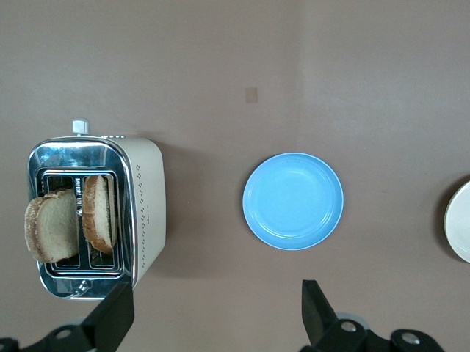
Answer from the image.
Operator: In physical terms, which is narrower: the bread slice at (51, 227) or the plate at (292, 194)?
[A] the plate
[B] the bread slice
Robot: [B]
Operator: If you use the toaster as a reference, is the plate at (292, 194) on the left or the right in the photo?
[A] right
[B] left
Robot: [A]
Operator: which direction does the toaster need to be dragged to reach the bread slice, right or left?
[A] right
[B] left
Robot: [B]
